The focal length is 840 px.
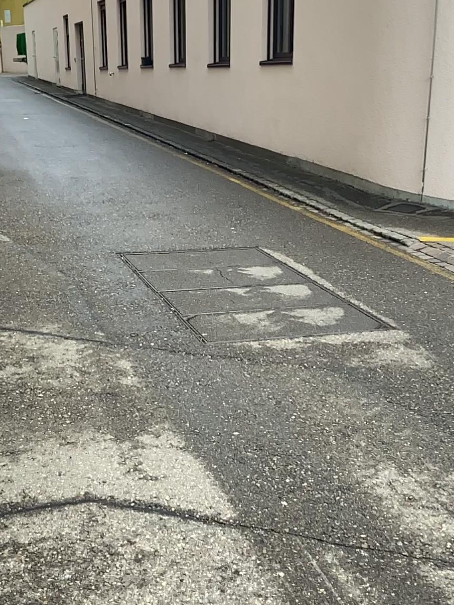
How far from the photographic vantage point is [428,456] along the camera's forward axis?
3380 mm

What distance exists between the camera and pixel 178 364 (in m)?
4.23

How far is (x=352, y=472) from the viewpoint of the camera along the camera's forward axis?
3223 millimetres

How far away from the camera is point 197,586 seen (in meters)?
2.49

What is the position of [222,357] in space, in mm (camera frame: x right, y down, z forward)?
(-26, 286, 4374)

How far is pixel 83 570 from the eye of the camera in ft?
8.33

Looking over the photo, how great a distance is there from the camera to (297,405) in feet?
12.5

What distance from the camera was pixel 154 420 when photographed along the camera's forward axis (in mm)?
3581

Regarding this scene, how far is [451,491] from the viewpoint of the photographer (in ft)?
10.2

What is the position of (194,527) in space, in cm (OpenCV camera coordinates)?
(-11, 75, 280)

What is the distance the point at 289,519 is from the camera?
2874 millimetres
